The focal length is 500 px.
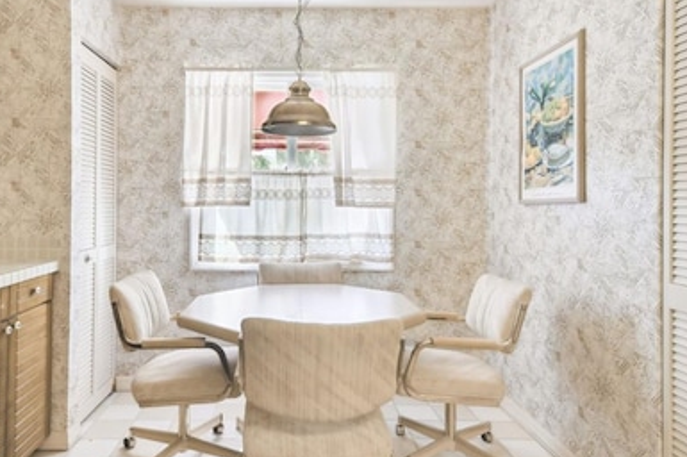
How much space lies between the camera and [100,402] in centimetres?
315

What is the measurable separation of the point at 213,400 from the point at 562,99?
2.26 m

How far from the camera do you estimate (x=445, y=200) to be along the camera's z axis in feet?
12.1

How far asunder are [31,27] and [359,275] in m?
2.55

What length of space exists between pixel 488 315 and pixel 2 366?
2281mm

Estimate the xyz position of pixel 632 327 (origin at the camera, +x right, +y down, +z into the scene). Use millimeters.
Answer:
(1149, 388, 2199)

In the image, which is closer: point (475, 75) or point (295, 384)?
point (295, 384)

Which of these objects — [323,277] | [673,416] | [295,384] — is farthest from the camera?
[323,277]

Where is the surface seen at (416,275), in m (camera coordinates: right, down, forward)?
(0.50, 0.32, 3.69)

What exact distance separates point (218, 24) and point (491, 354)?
9.89ft

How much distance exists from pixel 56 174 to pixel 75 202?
18 cm

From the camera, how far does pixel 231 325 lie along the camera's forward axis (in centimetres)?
206

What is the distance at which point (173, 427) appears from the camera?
288cm

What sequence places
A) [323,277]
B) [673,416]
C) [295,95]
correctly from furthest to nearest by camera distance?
[323,277] → [295,95] → [673,416]

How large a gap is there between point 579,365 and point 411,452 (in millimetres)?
932

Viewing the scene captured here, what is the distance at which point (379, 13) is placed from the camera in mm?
3561

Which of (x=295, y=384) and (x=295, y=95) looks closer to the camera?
(x=295, y=384)

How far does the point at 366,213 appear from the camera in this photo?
3667 millimetres

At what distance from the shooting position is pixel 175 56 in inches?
134

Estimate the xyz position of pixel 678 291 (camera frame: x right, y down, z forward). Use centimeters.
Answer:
(118, 22, 196)

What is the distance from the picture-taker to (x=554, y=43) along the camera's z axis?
2.74 m

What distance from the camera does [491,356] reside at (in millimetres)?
3673

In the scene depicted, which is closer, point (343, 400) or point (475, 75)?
point (343, 400)
